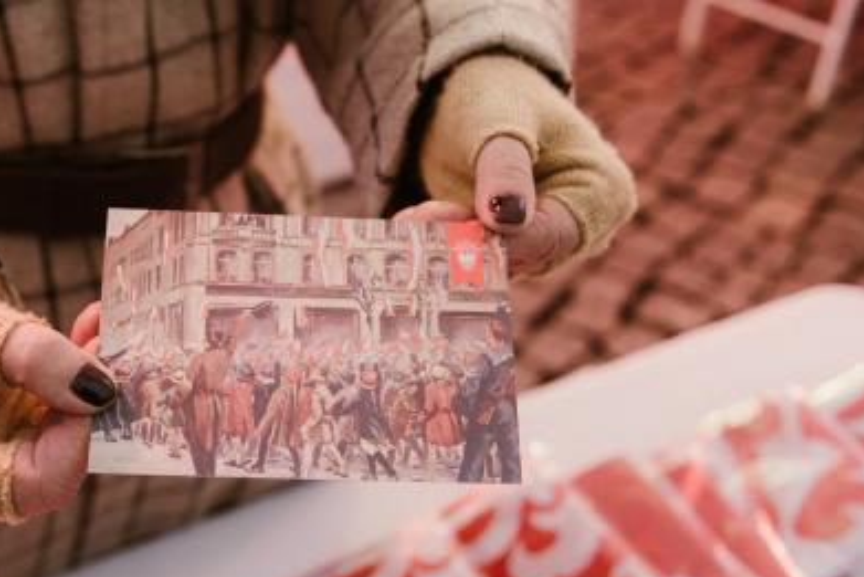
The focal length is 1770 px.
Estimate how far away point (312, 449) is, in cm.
60.5
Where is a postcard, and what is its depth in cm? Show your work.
Pixel: (308, 348)
Endpoints: (100, 334), (511, 365)
Apparent span = sqrt((511 - 100)**2 + (365 - 334)**2) = 412 px
Physical span ~ 14.4 cm
Distance from the camera = focal length * physical span / apparent span = 1770 * 14.4 / 412 = 61.9 cm
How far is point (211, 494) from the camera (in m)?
0.893
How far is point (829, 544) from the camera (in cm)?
85.0
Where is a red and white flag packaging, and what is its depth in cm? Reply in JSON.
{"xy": [825, 491], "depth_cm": 86.6}
